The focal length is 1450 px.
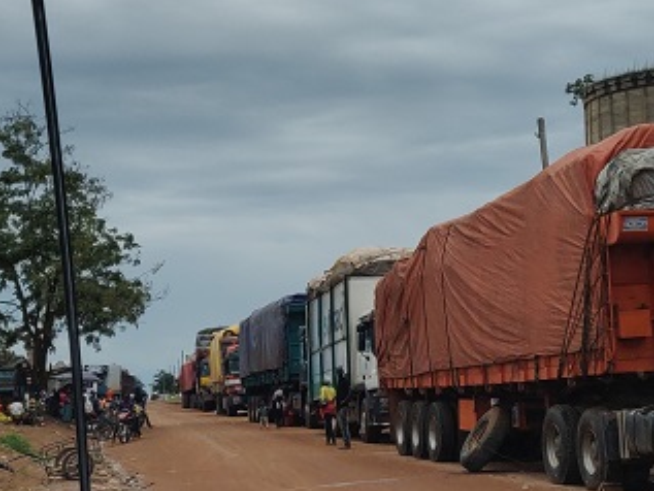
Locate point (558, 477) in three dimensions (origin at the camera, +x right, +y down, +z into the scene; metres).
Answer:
(2.97, 2.98, 18.52)

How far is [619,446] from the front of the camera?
16.1m

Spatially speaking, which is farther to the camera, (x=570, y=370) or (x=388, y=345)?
(x=388, y=345)

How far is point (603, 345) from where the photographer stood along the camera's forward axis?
632 inches

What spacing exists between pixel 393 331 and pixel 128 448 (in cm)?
851

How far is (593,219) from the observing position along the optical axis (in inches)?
629

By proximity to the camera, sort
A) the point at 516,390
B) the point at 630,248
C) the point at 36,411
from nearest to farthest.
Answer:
the point at 630,248 < the point at 516,390 < the point at 36,411

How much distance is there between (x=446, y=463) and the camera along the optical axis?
2457cm

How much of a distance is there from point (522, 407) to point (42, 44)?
1734 cm

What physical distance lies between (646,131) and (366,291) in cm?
1705

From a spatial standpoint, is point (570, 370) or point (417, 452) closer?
point (570, 370)

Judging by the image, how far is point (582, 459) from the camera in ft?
58.5

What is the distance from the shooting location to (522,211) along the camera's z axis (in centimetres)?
1849

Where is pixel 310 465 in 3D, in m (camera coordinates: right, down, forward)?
(-0.26, 3.70, 24.51)

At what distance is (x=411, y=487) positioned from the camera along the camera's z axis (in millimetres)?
19112

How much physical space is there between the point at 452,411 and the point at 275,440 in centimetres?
1020

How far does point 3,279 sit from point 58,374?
13778mm

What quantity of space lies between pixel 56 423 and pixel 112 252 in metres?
6.11

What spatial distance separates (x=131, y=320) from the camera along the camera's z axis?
2075 inches

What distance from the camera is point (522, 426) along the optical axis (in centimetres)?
2094

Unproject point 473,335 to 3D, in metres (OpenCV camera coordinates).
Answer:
(2.18, 1.33, 21.47)

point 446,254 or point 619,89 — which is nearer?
point 446,254

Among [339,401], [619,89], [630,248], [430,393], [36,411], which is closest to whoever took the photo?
[630,248]
